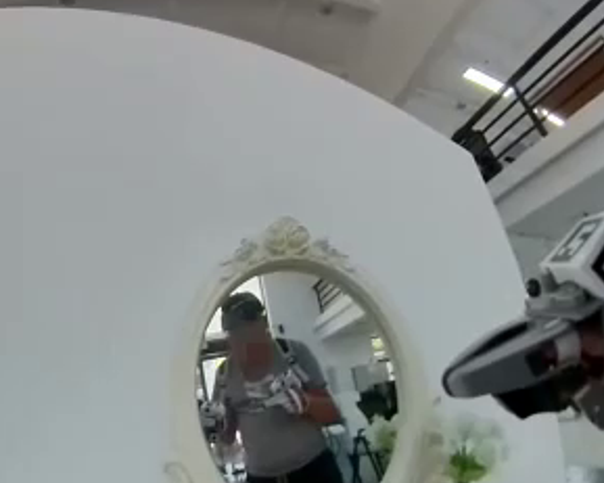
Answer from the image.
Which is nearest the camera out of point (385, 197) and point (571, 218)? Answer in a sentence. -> The nearer one is point (385, 197).
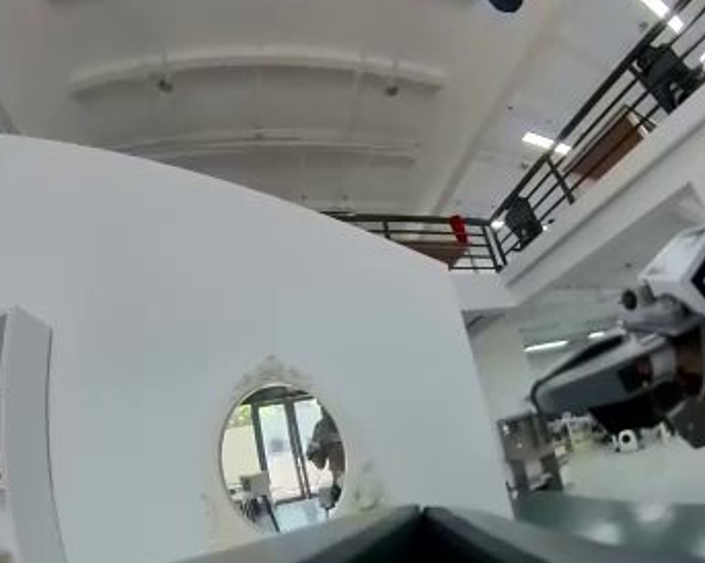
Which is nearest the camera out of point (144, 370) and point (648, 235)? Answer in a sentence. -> The nearer one is point (144, 370).
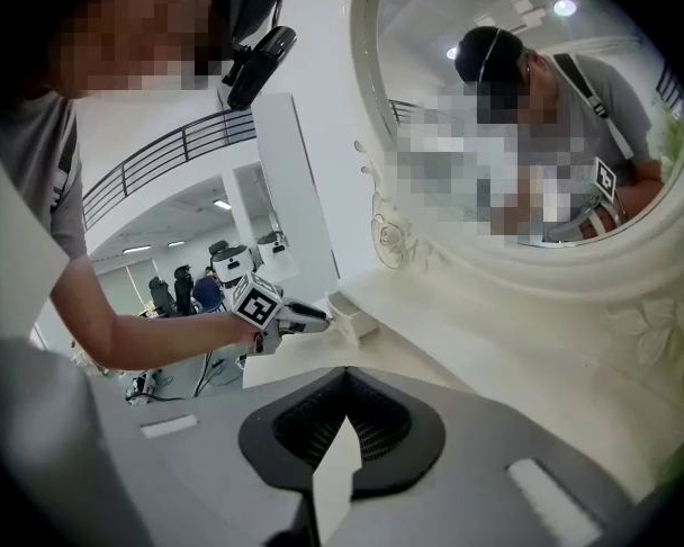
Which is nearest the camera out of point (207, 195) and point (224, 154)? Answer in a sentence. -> The nearer one is point (224, 154).
